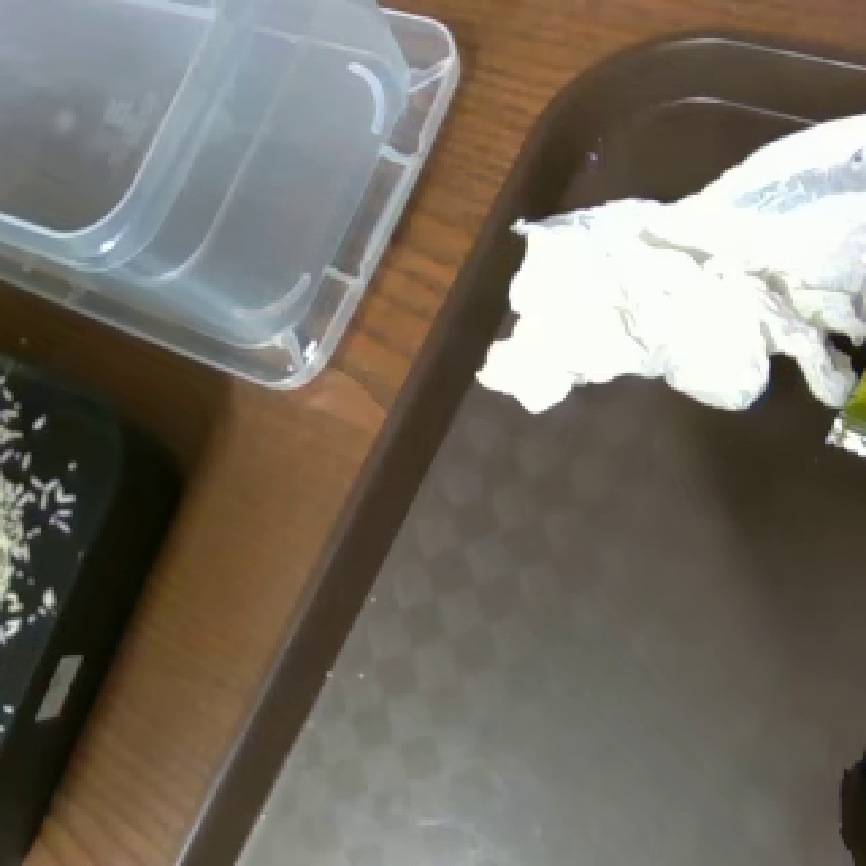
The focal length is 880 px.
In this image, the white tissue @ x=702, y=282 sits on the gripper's right.
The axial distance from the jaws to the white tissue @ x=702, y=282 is 16 cm.
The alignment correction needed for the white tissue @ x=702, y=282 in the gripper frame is 8 cm to the right and 2 cm up.
